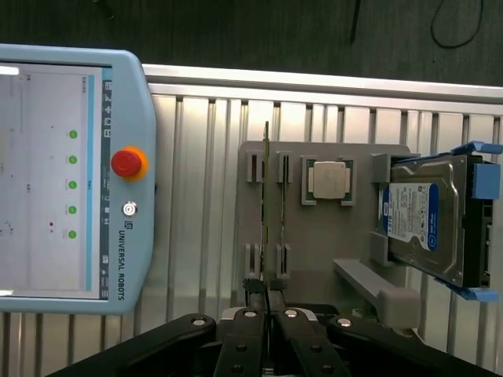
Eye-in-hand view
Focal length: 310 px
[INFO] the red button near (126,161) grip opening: 1.2 inches
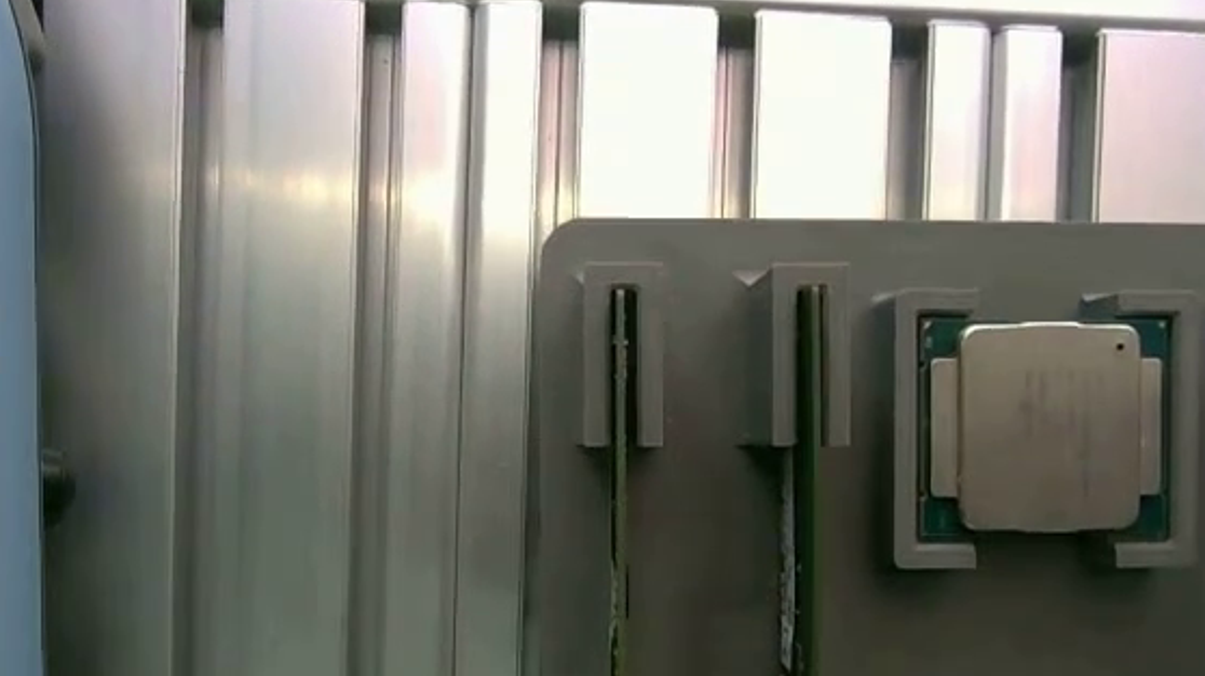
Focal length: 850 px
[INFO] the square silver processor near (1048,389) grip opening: 1.5 inches
